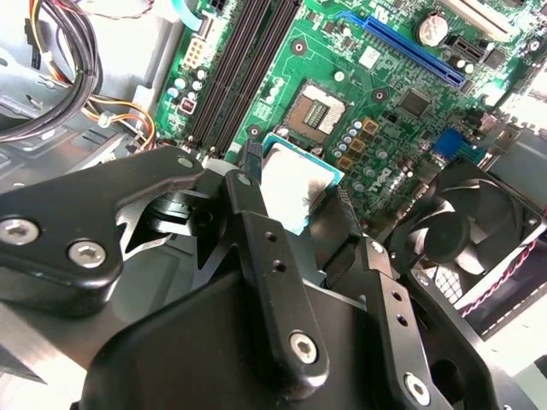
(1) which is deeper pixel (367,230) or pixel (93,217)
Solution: pixel (367,230)
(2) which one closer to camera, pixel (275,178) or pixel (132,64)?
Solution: pixel (275,178)
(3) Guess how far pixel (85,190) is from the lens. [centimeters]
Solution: 7.6 cm
